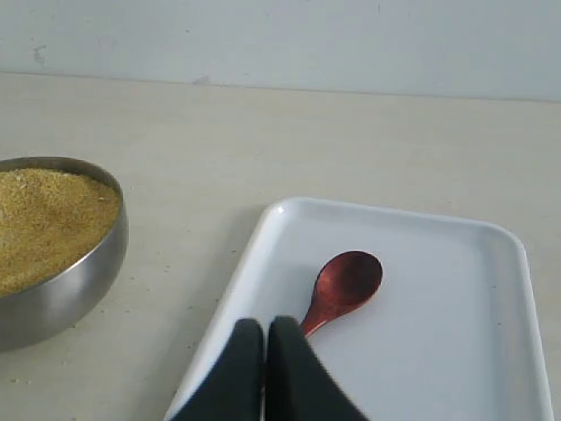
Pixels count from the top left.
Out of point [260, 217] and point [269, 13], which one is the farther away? Point [269, 13] is further.
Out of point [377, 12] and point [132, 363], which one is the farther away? Point [377, 12] is further.
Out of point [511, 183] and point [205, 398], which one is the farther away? Point [511, 183] is further.
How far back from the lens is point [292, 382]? 0.087 m from the camera.
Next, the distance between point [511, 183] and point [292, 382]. About 0.469 m, straight-line.
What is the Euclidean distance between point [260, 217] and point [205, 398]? It comes to 0.360 m.
